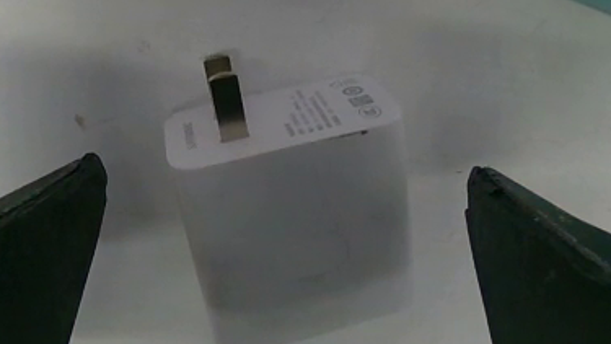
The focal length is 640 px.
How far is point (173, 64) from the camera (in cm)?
15.6
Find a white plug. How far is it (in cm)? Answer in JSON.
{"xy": [287, 175], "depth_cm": 14.2}
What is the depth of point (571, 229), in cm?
10.3
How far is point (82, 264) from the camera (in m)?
0.135
